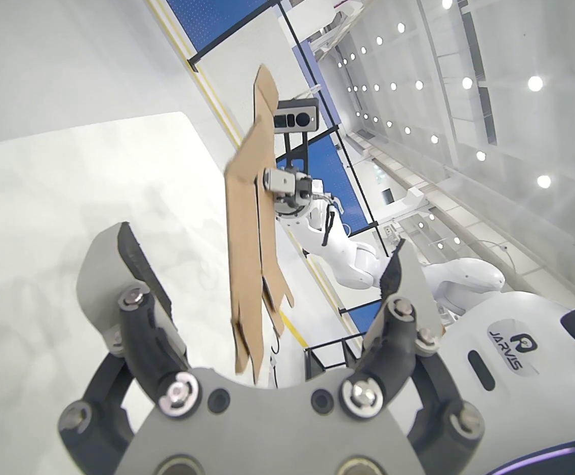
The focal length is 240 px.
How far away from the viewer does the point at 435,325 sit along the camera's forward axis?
0.284 feet

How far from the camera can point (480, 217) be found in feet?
17.121

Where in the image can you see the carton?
(244, 241)

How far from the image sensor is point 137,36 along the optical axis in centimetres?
176.2

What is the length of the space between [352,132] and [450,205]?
3.594 meters

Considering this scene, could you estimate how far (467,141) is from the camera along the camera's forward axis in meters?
4.895

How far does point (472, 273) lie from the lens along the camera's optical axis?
0.574m

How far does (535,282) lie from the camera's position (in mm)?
4254

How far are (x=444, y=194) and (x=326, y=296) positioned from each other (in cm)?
424.0

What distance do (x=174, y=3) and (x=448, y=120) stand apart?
5398 mm

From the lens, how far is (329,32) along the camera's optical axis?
5.636 metres

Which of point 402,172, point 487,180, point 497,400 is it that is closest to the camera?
point 497,400

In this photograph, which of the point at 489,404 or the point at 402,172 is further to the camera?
the point at 402,172

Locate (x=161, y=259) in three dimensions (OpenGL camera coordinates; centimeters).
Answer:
(-20.3, -3.6, -37.8)

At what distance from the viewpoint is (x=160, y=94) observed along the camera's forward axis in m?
1.768

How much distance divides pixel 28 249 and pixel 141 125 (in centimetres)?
33.2

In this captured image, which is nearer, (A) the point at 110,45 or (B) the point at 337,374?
(B) the point at 337,374

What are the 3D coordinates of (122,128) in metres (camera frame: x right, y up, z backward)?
(-0.290, 0.191, -0.395)
